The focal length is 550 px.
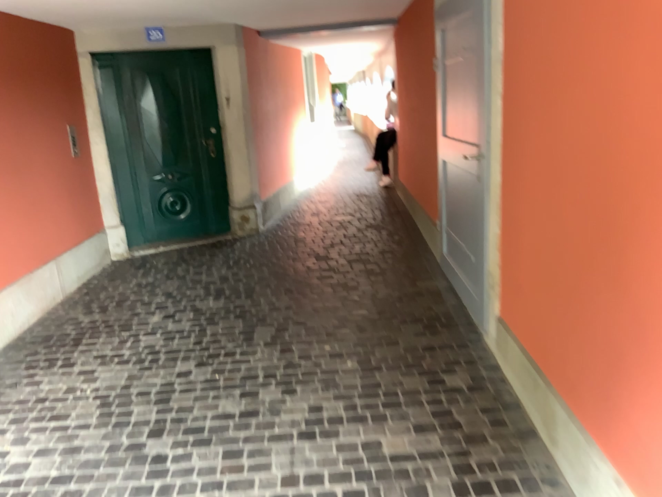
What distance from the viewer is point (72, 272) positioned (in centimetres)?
445

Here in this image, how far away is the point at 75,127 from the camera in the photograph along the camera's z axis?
4699 millimetres

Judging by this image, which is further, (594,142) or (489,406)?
(489,406)

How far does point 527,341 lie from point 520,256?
0.39 metres

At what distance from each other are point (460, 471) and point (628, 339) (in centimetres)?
90

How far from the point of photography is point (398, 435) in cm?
243

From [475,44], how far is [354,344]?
182 cm

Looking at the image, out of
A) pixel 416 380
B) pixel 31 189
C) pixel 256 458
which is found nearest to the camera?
pixel 256 458

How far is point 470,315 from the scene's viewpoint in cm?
358

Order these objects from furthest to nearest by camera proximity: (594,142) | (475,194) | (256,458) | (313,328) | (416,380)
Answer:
1. (313,328)
2. (475,194)
3. (416,380)
4. (256,458)
5. (594,142)

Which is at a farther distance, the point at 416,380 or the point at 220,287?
the point at 220,287

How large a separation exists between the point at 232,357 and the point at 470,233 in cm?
162

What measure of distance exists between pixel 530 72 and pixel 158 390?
2.37m

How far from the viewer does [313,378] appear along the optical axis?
2.97 m

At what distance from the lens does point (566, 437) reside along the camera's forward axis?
6.84 ft

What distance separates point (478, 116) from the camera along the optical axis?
306 cm

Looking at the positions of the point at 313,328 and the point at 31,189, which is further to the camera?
the point at 31,189

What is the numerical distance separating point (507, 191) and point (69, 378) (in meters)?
2.59

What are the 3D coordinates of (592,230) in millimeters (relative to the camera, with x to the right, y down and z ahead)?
(867, -60, 1801)

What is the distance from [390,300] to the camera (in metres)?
3.97

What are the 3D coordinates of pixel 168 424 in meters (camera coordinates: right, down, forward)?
(-0.74, 0.83, 2.62)

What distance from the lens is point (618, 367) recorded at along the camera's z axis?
66.1 inches

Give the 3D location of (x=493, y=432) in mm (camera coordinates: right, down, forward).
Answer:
(729, 792, 2396)
